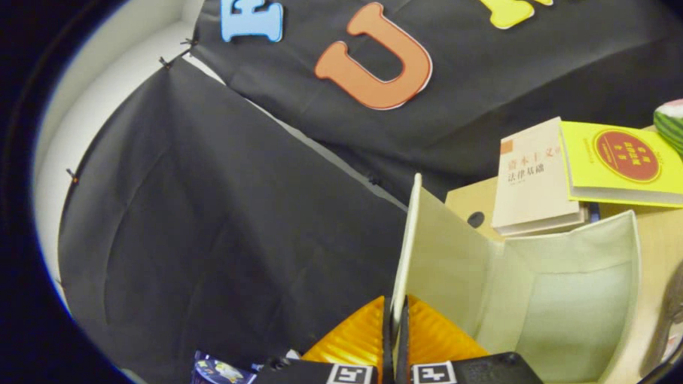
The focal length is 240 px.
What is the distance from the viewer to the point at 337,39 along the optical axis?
569 mm

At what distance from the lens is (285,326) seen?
0.72 meters

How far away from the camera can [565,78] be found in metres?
0.31

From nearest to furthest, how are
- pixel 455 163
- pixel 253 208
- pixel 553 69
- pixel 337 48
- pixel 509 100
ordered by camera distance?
pixel 553 69, pixel 509 100, pixel 337 48, pixel 455 163, pixel 253 208

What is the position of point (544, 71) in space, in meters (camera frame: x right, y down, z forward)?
(0.440, -0.331, 0.335)

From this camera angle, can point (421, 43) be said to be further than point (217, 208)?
No

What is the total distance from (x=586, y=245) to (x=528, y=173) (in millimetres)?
227

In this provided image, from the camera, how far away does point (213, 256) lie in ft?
2.34

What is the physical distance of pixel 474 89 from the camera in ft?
1.61

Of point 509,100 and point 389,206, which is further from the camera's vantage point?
point 389,206

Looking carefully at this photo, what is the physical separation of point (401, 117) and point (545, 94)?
1.399ft

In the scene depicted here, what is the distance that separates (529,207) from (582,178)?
0.12 metres

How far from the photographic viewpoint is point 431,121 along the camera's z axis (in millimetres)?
641

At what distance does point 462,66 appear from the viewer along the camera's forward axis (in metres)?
0.46

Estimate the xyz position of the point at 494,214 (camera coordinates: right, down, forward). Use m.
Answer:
(0.288, 0.051, 0.394)

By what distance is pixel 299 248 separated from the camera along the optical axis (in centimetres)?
82.0

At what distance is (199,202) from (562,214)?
982 millimetres
